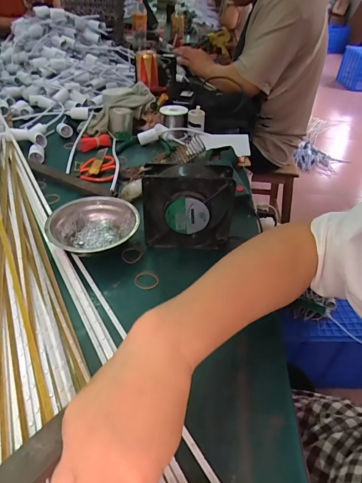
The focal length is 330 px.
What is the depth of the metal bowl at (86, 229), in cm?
47.4
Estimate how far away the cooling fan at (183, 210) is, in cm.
45.8
